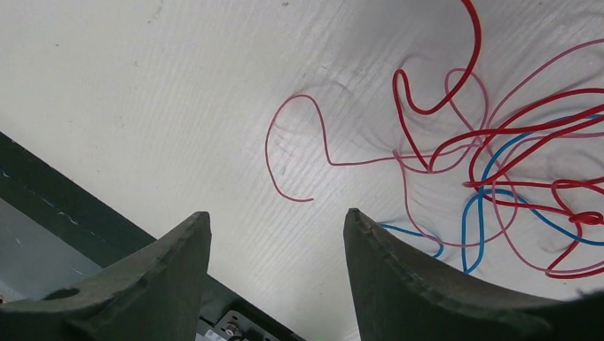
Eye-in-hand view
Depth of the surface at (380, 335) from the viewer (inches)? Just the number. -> 3.9
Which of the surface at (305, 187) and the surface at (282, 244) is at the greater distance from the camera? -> surface at (282, 244)
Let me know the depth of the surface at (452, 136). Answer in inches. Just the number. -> 7.7
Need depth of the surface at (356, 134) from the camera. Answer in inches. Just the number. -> 8.4
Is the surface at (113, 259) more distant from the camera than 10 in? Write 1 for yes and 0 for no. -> 1
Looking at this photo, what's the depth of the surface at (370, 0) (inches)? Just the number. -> 6.7
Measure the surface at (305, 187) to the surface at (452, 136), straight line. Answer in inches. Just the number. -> 3.8
